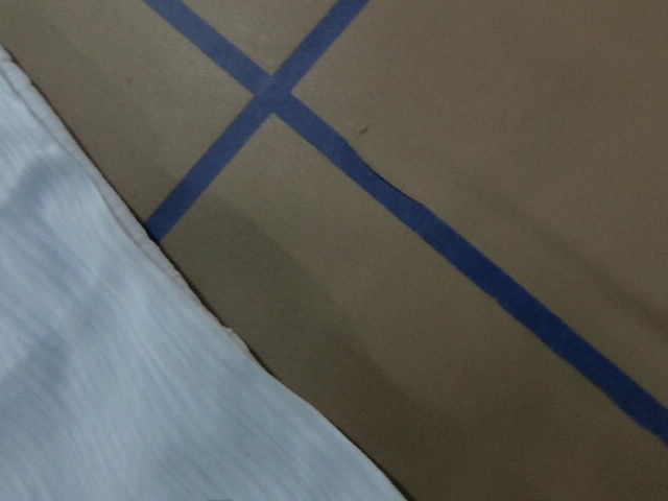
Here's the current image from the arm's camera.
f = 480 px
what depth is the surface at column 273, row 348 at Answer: 17.7 cm
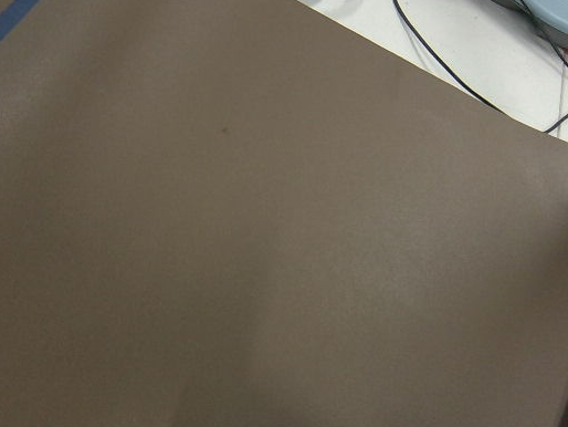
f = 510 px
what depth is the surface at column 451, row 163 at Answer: 31.2 cm
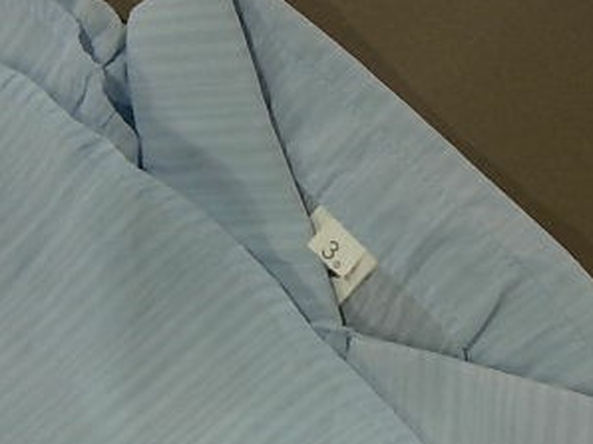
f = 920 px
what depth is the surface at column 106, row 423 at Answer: 31.4 cm
